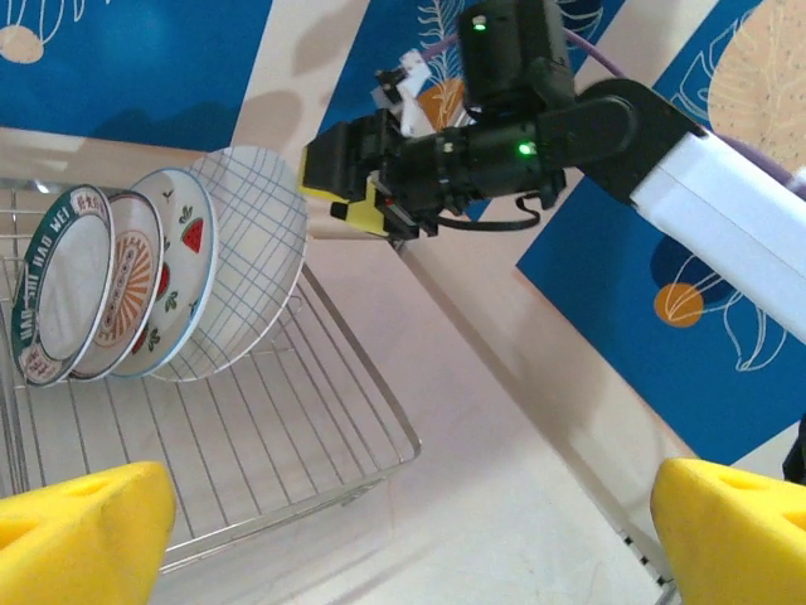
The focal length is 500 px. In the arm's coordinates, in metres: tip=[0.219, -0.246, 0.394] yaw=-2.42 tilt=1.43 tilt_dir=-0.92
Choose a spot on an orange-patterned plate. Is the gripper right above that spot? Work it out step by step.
Orange-patterned plate: pixel (121, 284)
Where the gripper would land: below the picture
Offset right in the picture ≈ -0.153 m
Offset up in the picture ≈ 0.293 m
Picture right, in the arm's axes = (cos(yaw), sin(yaw)) = (cos(-2.42), sin(-2.42)) = (-0.751, -0.661)
Picture up, in the arm's axes = (-sin(yaw), cos(yaw)) = (0.661, -0.751)
Move = offset right × picture right + offset up × picture up = -0.153 × (-0.751, -0.661) + 0.293 × (0.661, -0.751) = (0.309, -0.119) m
New position = tip + move = (0.219, -0.246) + (0.309, -0.119) = (0.528, -0.365) m
Length of the move = √(0.309² + (-0.119)²) = 0.331 m
Lined up (within 0.02 m)? 0.331 ≥ 0.02, so no
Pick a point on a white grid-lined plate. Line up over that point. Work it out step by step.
White grid-lined plate: pixel (252, 251)
Where the gripper would land: below the picture
Offset right in the picture ≈ -0.067 m
Offset up in the picture ≈ 0.365 m
Picture right, in the arm's axes = (cos(yaw), sin(yaw)) = (cos(-2.42), sin(-2.42)) = (-0.751, -0.661)
Picture up, in the arm's axes = (-sin(yaw), cos(yaw)) = (0.661, -0.751)
Move = offset right × picture right + offset up × picture up = -0.067 × (-0.751, -0.661) + 0.365 × (0.661, -0.751) = (0.292, -0.230) m
New position = tip + move = (0.219, -0.246) + (0.292, -0.230) = (0.511, -0.476) m
Length of the move = √(0.292² + (-0.230)²) = 0.372 m
Lined up before the move (within 0.02 m)? 0.372 ≥ 0.02, so no
